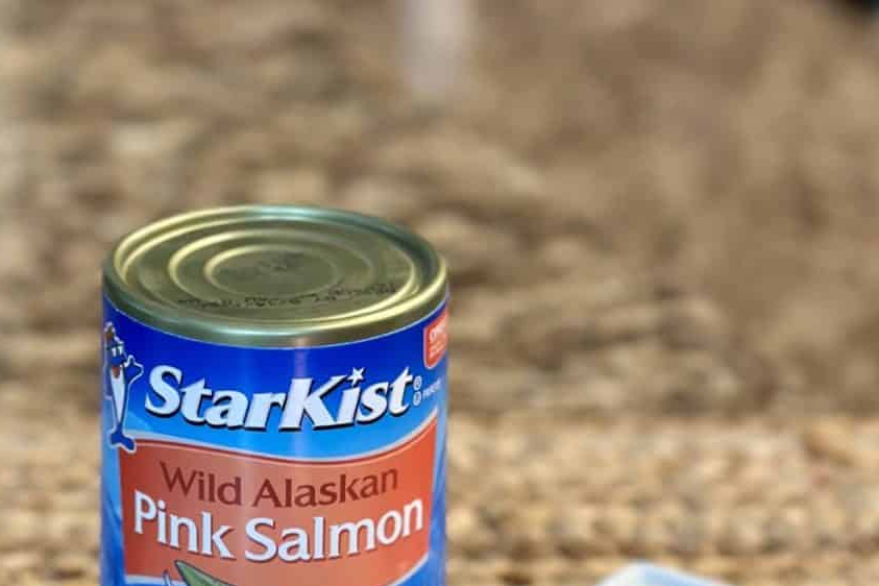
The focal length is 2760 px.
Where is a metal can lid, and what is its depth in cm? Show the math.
Pixel: (273, 275)
Opposite edges: (104, 272), (443, 278)
Apparent size = √((443 − 104)² + (278 − 272)²) = 339 px
True size ≈ 7.1 cm
Depth = focal length × true size ÷ apparent size = 2760 × 7.1 ÷ 339 = 57.8 cm
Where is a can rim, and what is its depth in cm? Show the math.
Pixel: (273, 328)
Opposite edges: (104, 277), (446, 284)
Apparent size = √((446 − 104)² + (284 − 277)²) = 342 px
True size ≈ 6.9 cm
Depth = focal length × true size ÷ apparent size = 2760 × 6.9 ÷ 342 = 55.7 cm
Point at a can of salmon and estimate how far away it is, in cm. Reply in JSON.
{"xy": [267, 505], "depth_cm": 56.3}
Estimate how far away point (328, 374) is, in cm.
55.2
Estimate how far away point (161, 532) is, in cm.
57.3
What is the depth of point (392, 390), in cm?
56.1
